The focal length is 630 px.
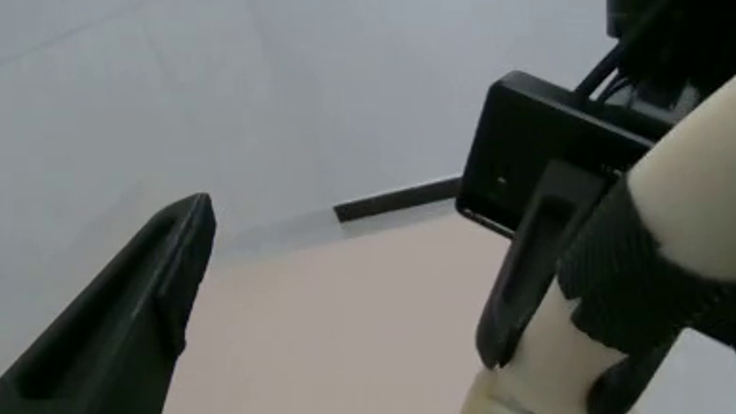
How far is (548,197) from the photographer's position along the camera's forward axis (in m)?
0.168

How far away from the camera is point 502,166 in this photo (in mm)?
202

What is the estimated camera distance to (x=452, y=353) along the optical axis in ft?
2.075

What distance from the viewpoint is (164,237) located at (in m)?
0.116

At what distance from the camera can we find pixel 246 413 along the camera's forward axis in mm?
660

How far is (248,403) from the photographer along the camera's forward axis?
674mm

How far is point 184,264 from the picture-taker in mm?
114

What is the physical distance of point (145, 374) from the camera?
9.8 cm
